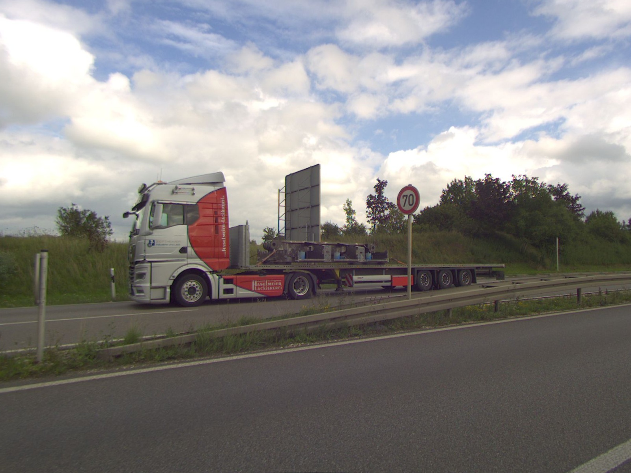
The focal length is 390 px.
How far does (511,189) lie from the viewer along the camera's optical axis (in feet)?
136

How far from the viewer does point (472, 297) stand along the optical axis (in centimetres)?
871

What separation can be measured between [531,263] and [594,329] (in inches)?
1482

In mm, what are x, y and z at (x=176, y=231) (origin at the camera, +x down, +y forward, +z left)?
(-132, 10981, 3915)

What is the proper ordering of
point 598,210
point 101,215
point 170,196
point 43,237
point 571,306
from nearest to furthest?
point 571,306, point 170,196, point 43,237, point 101,215, point 598,210

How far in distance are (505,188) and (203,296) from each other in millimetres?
38467

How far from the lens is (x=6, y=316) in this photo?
8918 millimetres

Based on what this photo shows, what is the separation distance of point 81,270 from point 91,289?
4.70 feet

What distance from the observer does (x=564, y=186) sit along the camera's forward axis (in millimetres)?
55637

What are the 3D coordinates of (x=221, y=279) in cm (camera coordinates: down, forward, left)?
(124, 1164, 283)

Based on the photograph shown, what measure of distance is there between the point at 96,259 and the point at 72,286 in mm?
2319

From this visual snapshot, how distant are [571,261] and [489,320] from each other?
4667cm

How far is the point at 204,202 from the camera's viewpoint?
1154 cm

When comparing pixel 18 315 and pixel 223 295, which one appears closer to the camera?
pixel 18 315

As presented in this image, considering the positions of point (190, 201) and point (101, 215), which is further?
point (101, 215)

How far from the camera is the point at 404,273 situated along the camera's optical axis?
15580 millimetres

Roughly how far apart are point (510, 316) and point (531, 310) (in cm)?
136

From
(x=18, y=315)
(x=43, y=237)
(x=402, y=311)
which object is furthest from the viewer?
(x=43, y=237)

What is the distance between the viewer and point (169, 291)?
35.7 ft

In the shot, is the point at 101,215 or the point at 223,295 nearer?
the point at 223,295

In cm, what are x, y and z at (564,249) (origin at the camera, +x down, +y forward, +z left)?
(157, 4753, -3067)

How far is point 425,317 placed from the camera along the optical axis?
7.92 m

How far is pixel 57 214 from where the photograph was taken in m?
23.3
